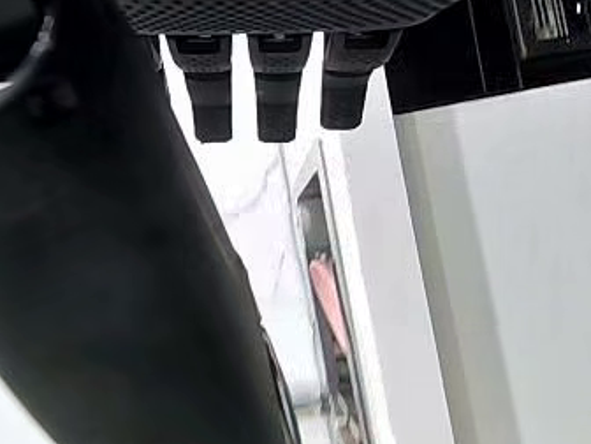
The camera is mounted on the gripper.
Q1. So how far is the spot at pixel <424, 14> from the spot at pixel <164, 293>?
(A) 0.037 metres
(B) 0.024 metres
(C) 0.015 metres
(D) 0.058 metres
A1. (D)

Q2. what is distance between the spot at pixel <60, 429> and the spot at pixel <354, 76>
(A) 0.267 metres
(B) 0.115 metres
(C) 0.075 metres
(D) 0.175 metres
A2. (B)

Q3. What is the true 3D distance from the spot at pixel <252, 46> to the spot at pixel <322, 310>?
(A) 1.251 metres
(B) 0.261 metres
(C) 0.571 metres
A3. (C)

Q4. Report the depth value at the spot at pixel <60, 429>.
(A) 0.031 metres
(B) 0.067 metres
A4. (B)

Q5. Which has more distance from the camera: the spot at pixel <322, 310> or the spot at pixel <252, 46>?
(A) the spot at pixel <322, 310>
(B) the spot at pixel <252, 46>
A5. (A)

